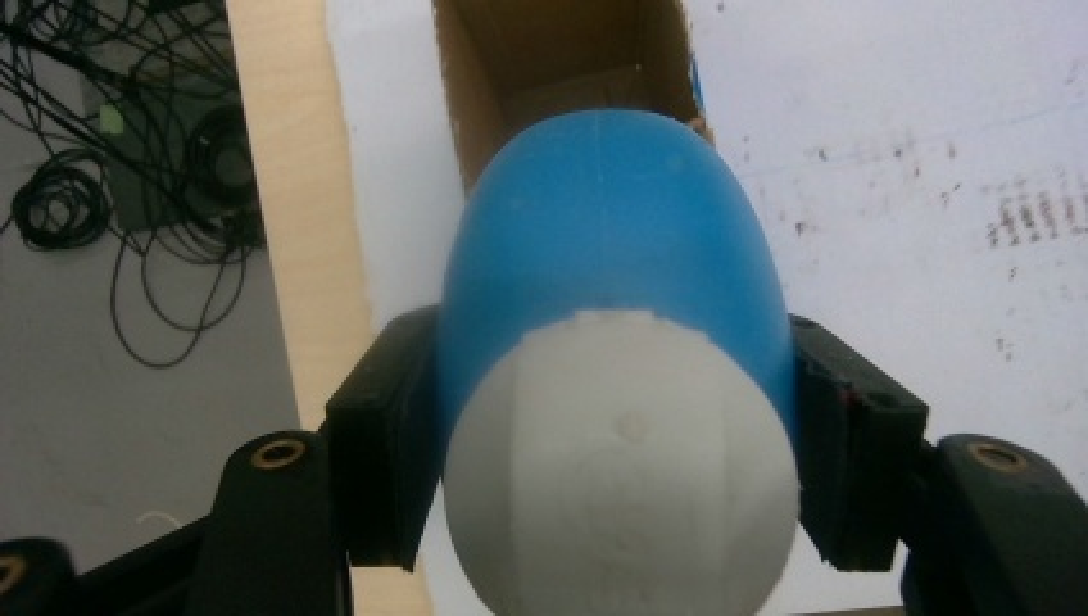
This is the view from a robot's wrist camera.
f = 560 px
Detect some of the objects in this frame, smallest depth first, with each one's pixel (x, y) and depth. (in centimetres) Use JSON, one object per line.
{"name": "cardboard box", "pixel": [506, 65], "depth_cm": 33.3}
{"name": "black cable", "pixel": [65, 204], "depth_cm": 120.5}

